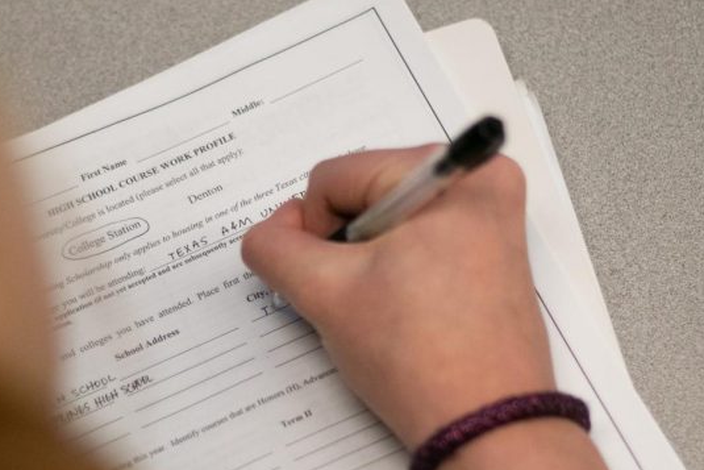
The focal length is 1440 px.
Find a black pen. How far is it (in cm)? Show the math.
Location: (427, 181)
Opposite edges: (332, 241), (504, 125)
Size in pixels = √((504 − 332)² + (241 − 125)²) = 207 px
Actual size ≈ 7.1 cm
Depth = focal length × actual size ÷ size in pixels = 1440 × 7.1 ÷ 207 = 49.4 cm
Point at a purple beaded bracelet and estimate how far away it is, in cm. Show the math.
Location: (484, 425)
Opposite edges: (411, 469), (573, 395)
Size in pixels = √((573 − 411)² + (469 − 395)²) = 178 px
Actual size ≈ 6.0 cm
Depth = focal length × actual size ÷ size in pixels = 1440 × 6.0 ÷ 178 = 48.5 cm
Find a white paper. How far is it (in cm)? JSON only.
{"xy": [242, 353], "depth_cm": 53.9}
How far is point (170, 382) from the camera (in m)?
0.535
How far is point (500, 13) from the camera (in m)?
0.594
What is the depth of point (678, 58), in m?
0.578
